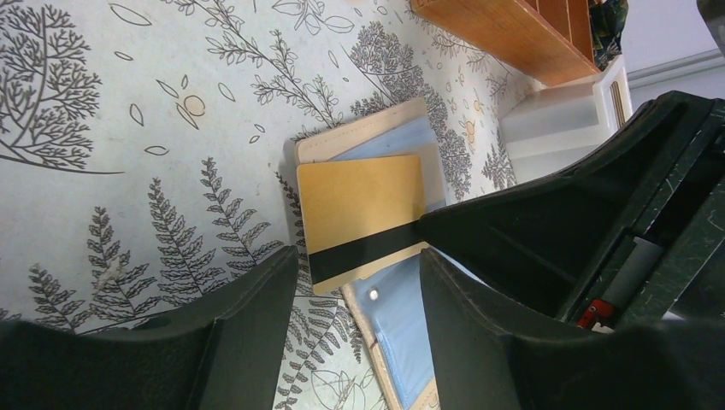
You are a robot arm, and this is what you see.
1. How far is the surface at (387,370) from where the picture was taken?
0.186 meters
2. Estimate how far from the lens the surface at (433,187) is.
0.220 meters
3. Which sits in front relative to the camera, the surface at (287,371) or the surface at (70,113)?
the surface at (70,113)
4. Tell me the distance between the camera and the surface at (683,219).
0.131 meters
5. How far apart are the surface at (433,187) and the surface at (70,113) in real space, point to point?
0.172 meters
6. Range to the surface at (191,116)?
0.128 meters
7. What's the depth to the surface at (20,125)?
0.096 meters
